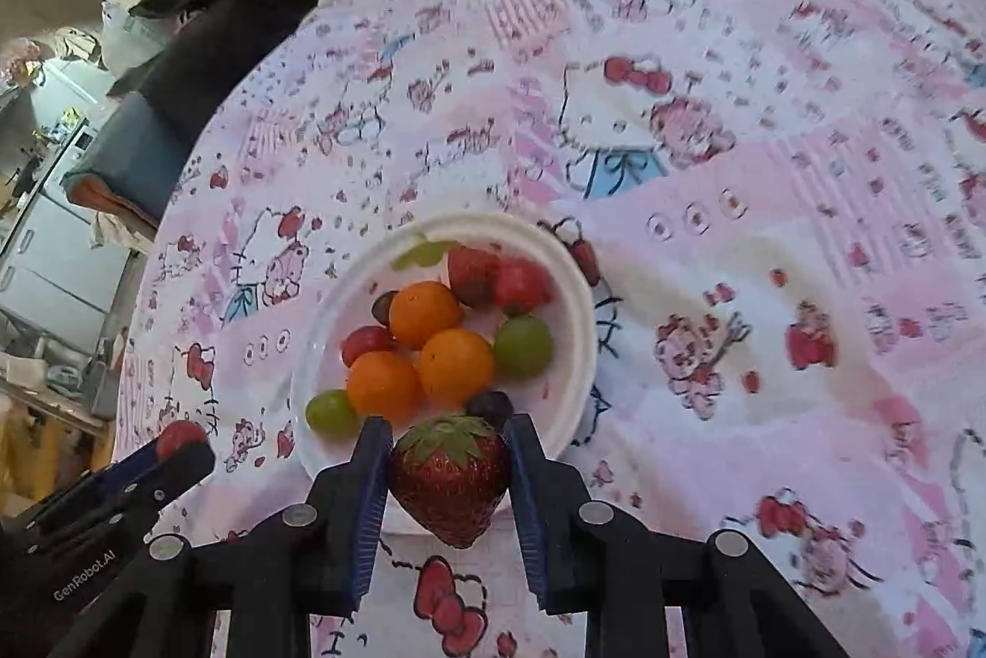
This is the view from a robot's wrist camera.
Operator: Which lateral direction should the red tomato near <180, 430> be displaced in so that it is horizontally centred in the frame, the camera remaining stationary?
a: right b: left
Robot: a
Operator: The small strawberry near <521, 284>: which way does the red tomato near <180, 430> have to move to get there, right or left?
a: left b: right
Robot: b
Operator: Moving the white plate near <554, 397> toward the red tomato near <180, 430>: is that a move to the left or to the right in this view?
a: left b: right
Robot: a
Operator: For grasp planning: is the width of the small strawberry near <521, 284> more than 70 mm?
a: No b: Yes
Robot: a
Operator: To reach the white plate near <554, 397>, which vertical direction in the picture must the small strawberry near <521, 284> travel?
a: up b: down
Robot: b
